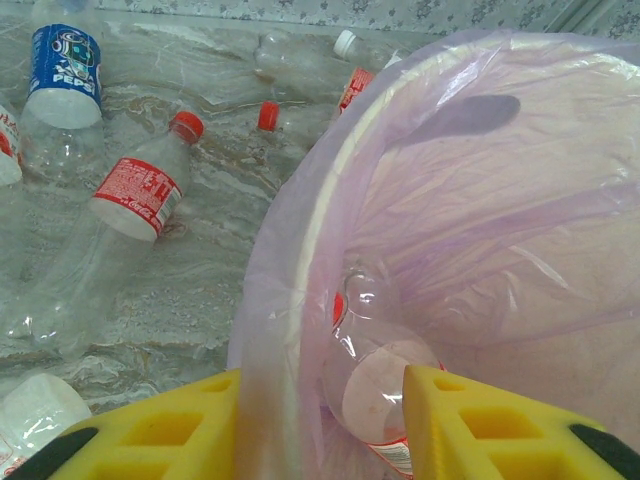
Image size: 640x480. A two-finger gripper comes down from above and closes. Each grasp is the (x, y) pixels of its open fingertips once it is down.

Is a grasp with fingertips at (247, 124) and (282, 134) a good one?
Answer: Yes

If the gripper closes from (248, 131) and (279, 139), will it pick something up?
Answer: Yes

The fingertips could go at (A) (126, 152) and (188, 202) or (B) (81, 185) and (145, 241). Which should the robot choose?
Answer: A

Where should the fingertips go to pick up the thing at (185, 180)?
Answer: [[124, 150], [196, 188]]

